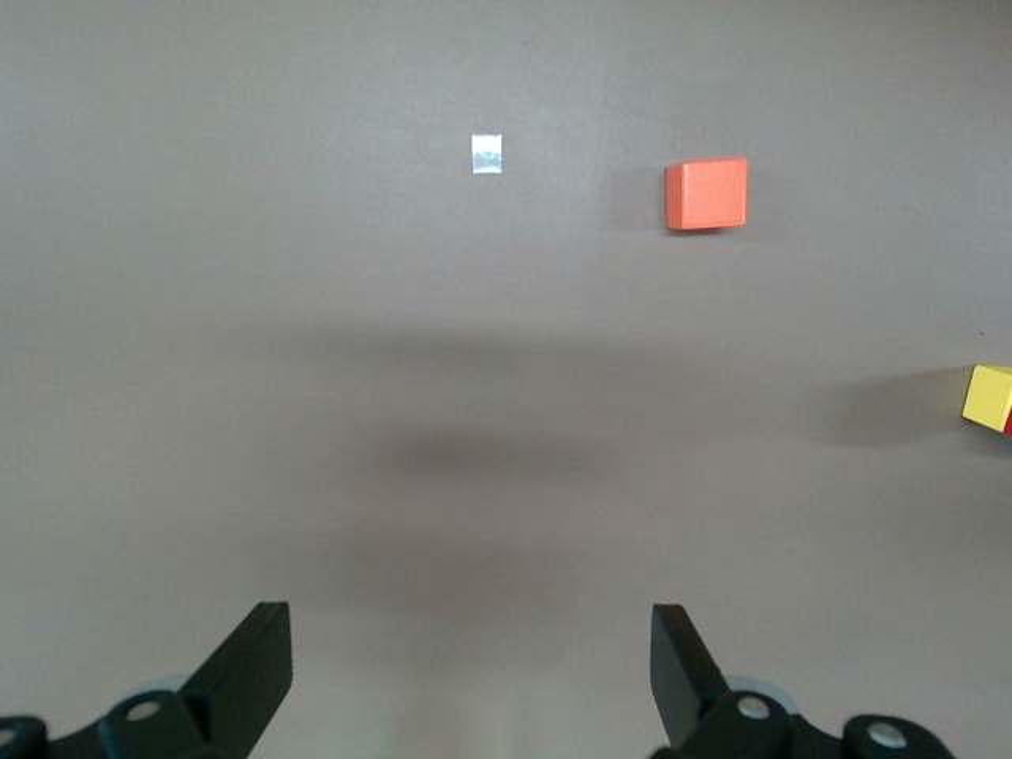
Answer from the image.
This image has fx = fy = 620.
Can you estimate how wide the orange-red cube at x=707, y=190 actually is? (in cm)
6 cm
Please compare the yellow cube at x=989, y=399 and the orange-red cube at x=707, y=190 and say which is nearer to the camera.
The orange-red cube
